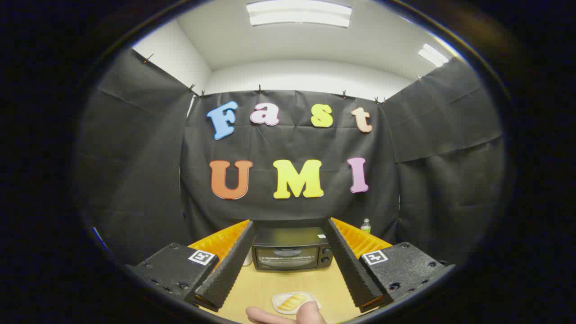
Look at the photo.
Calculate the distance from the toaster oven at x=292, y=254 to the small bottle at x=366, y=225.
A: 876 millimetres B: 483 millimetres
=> B
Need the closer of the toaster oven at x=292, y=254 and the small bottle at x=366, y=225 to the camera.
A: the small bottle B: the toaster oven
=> B
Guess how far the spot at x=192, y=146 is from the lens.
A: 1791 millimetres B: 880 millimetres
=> B
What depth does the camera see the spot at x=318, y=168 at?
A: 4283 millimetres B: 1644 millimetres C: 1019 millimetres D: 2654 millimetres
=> C
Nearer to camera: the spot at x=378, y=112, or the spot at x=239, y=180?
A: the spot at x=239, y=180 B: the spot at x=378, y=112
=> A
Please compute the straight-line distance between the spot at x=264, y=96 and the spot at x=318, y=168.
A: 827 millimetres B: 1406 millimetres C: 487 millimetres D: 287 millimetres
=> A
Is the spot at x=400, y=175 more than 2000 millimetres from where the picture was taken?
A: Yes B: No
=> B
